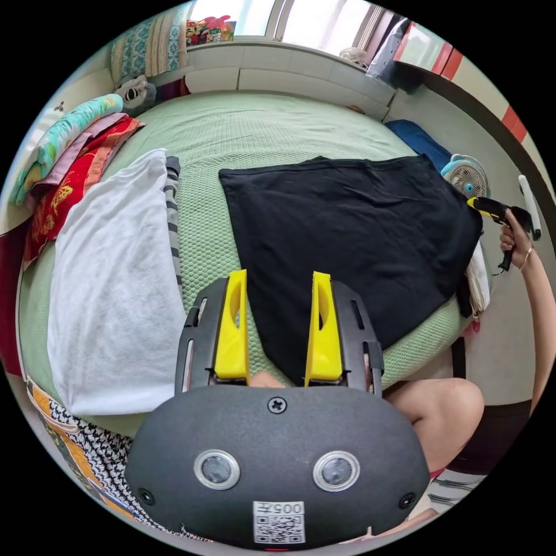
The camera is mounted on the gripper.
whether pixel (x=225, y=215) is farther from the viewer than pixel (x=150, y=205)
Yes
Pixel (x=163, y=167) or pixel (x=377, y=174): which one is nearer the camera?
Pixel (x=163, y=167)
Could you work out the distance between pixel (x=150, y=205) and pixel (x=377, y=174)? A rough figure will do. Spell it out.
Forty-nine centimetres
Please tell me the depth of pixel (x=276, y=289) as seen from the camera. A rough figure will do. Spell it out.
Twenty centimetres
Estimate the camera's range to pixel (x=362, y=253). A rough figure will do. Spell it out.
Twenty-four centimetres
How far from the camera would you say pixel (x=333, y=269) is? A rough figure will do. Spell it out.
Twenty-two centimetres
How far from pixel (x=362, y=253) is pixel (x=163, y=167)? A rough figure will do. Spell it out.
Thirty-two centimetres
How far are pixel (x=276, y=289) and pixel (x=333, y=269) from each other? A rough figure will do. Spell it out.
Nine centimetres
